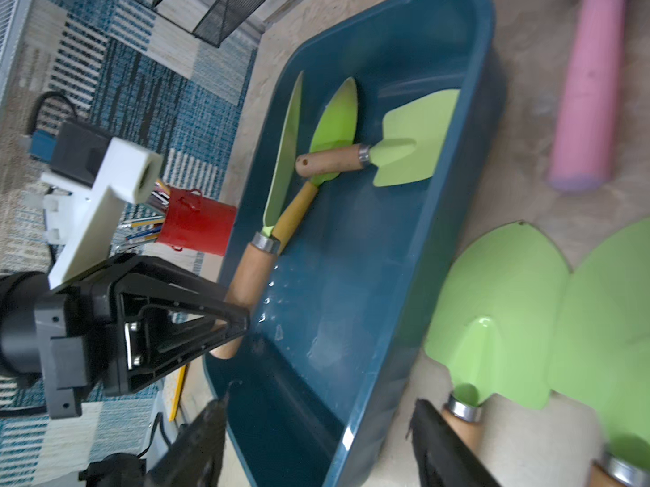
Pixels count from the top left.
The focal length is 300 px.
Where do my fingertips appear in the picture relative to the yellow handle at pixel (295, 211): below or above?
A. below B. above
A
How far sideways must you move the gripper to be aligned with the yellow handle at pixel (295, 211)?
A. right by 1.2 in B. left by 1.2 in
B
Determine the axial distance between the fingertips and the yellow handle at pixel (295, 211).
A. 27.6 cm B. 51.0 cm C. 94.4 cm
A
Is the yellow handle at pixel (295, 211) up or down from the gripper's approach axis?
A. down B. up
A
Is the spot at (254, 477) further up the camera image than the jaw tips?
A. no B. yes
A
